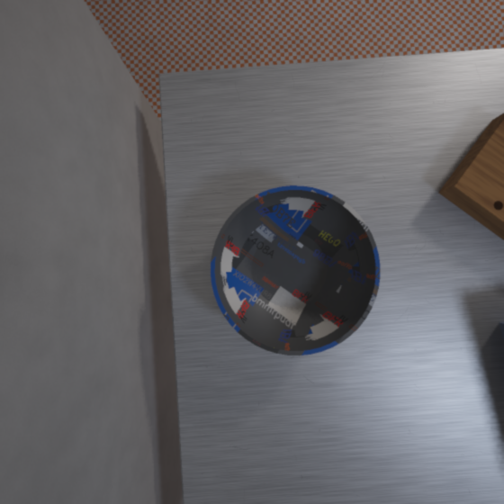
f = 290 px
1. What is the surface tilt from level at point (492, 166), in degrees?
0°
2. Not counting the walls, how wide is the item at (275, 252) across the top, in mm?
159 mm
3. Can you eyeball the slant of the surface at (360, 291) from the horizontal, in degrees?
60°
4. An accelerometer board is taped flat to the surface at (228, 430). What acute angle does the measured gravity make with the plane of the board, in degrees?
90°
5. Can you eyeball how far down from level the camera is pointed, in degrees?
87°
